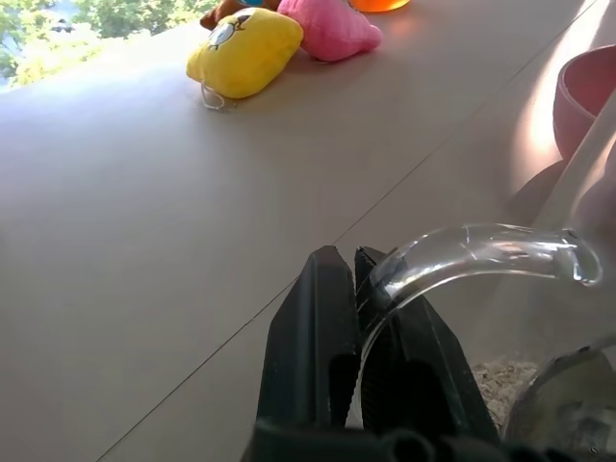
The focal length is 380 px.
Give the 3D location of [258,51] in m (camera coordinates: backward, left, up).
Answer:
(-0.275, 0.037, 0.133)

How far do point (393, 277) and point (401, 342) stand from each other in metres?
0.015

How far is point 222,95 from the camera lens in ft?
1.024

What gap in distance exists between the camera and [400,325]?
69 millimetres

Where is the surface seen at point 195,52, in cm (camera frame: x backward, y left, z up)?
(-28.5, 8.5, 13.7)

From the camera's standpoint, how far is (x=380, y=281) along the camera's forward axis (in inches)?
3.05

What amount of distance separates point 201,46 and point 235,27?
3.1cm

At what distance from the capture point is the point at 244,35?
0.270m

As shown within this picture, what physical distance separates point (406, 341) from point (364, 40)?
1.014 ft

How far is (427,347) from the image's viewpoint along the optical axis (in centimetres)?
6.6

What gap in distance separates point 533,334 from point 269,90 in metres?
0.260

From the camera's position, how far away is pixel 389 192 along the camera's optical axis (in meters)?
0.211

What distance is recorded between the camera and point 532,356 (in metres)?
0.117

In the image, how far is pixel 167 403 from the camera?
143 mm

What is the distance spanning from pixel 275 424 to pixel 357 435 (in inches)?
0.47

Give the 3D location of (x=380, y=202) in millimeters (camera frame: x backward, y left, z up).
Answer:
(-206, -39, 16)

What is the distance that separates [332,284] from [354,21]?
29.6 centimetres

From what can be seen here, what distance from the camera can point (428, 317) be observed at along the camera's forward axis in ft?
0.236
